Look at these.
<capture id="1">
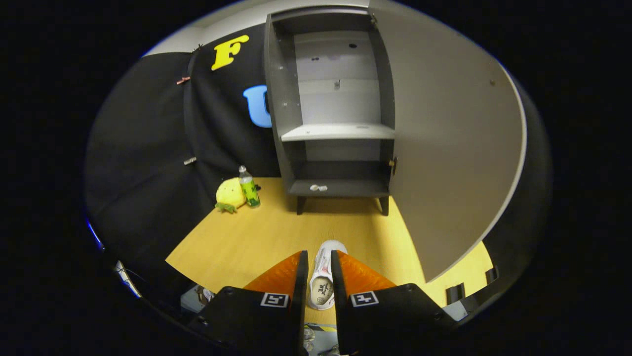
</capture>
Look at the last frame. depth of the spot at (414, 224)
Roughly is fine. 0.29 m.
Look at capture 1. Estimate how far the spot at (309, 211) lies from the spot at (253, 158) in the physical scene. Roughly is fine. 0.52 m.
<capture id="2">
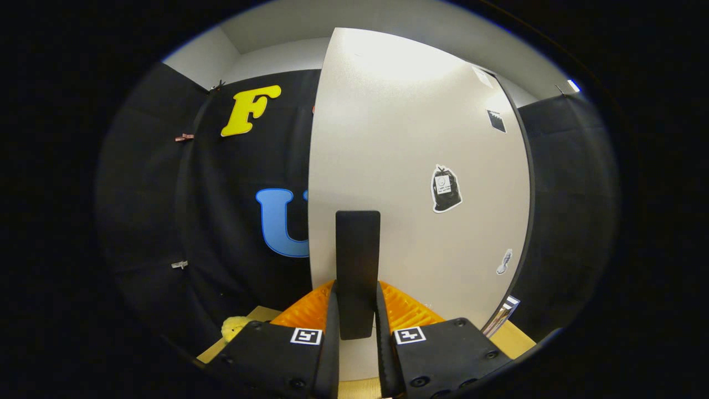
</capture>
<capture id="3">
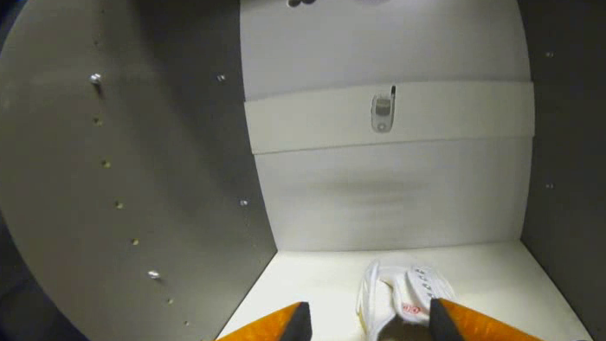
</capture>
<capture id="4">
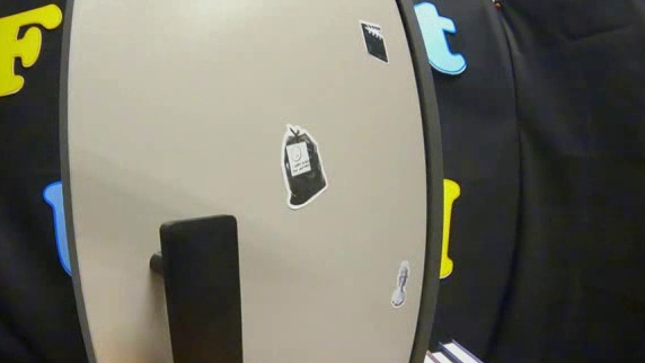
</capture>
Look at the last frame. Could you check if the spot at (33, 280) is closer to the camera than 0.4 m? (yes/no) No.
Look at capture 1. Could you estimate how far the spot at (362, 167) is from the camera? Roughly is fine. 0.65 m.
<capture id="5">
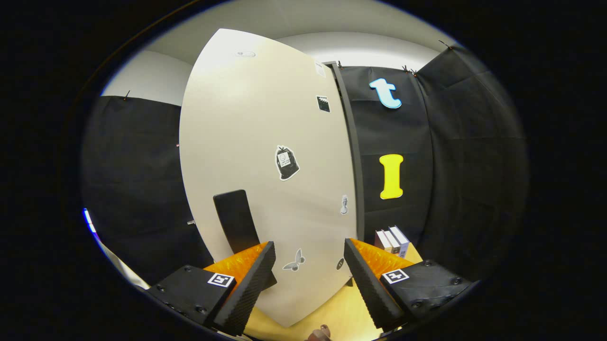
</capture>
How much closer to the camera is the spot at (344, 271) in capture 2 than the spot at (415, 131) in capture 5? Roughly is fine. 0.63 m.
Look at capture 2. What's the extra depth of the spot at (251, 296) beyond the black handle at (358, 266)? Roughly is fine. 0.49 m.
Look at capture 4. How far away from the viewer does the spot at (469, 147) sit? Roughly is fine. 0.97 m.
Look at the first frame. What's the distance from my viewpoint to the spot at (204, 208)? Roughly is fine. 0.91 m.
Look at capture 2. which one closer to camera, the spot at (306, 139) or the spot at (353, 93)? The spot at (353, 93).
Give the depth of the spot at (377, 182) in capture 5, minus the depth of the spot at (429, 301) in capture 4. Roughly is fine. 0.47 m.
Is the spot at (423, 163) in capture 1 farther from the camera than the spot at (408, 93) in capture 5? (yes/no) No.
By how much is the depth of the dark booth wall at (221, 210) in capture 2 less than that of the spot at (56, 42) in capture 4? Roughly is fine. 0.09 m.
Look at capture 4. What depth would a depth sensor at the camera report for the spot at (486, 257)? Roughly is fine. 0.99 m.
